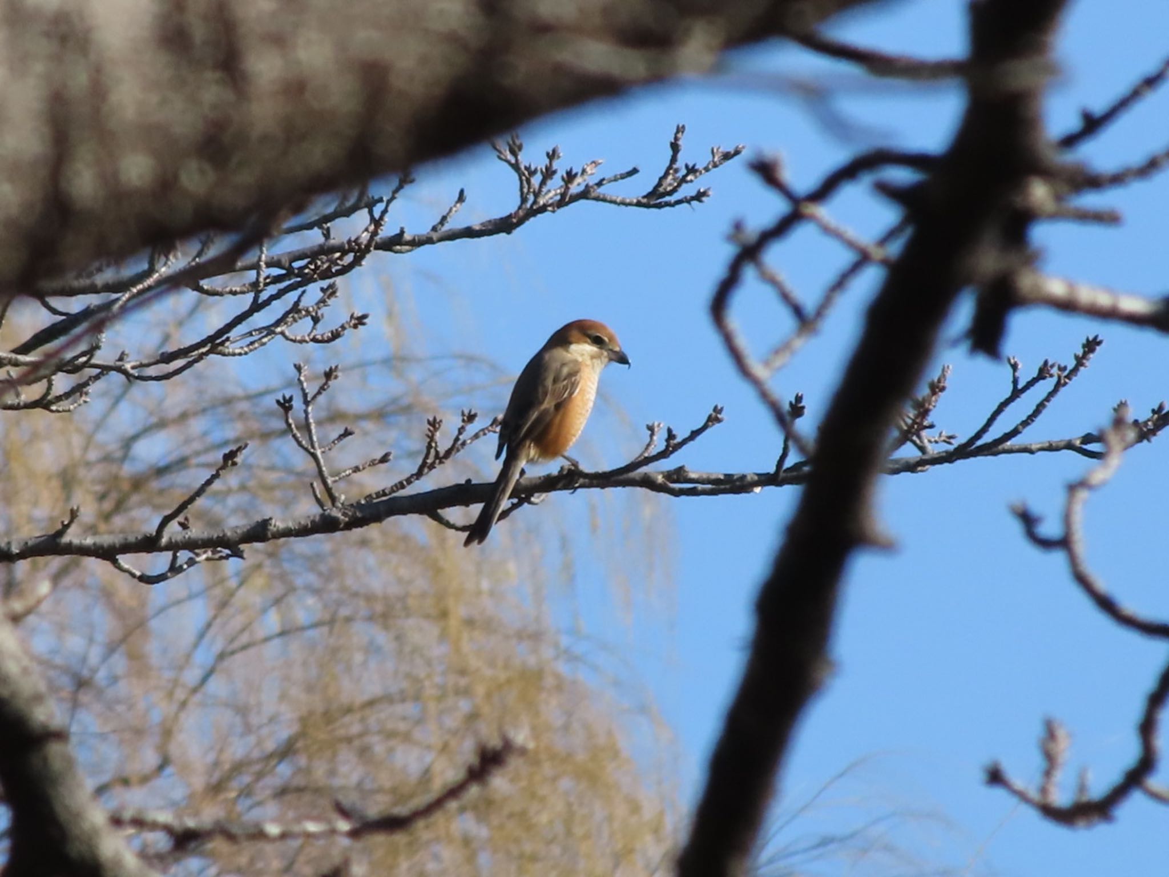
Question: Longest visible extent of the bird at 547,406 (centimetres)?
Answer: 18.0

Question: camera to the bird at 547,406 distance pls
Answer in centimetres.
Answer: 172.2

